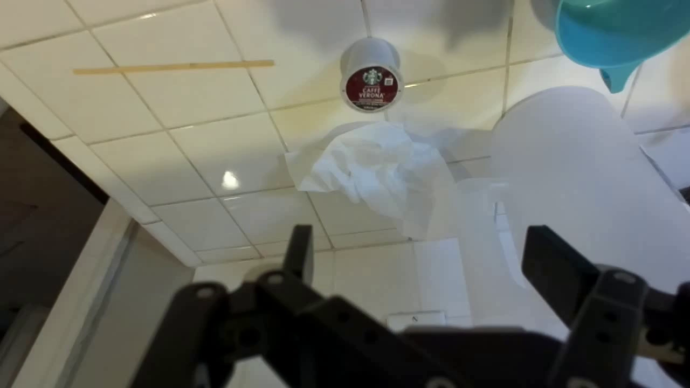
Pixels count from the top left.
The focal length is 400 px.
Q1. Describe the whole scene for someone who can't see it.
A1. A black gripper reaches in over a white tiled counter that meets a tiled wall. On the counter are a thin wooden stick, a Starbucks Caffè Verona coffee pod, a crumpled white tissue and part of a teal container. A large, pale translucent object with a handle-like shape stands on the right.

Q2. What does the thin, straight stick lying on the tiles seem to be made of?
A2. Wood

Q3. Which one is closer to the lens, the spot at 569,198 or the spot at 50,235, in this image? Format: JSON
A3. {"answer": "spot at 569,198"}

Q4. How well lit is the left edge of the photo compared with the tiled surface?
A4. It's much darker

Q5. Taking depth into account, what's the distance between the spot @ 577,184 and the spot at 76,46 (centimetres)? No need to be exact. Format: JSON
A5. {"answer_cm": 42}

